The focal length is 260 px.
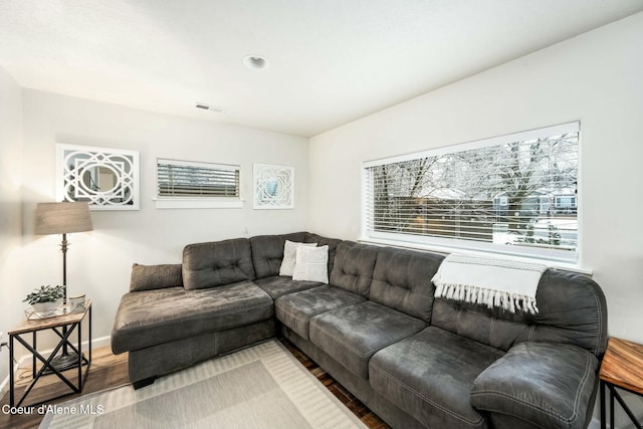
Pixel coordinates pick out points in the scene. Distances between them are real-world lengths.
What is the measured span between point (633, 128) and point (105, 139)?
13.5ft

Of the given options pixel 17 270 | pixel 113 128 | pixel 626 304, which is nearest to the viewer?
pixel 626 304

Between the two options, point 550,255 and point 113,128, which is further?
point 113,128

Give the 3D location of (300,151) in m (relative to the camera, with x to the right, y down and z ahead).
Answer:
(-0.32, -0.98, 4.05)

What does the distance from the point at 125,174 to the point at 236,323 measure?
6.30ft

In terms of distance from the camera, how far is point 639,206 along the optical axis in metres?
1.46

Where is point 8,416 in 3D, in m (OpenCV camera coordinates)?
(-2.07, 1.34, 1.73)

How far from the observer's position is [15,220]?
2.21 m

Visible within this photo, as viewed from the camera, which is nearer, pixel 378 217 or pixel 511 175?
pixel 511 175

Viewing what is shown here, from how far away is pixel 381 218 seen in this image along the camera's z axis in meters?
3.12

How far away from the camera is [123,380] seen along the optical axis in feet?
6.92

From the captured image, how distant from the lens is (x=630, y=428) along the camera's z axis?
1468 mm

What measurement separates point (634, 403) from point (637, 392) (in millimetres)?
628

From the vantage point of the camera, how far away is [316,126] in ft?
11.5

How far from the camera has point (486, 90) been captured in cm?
208

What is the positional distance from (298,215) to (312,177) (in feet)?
2.07

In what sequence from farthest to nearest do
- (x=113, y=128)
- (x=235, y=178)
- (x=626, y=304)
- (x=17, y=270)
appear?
1. (x=235, y=178)
2. (x=113, y=128)
3. (x=17, y=270)
4. (x=626, y=304)

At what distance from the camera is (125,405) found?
1830 mm

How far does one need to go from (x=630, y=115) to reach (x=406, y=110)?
5.13 feet

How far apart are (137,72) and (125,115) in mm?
901

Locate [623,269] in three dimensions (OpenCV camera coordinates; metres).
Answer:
(1.75, 0.32, 1.52)

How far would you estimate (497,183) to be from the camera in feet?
6.91

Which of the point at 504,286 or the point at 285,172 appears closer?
the point at 504,286
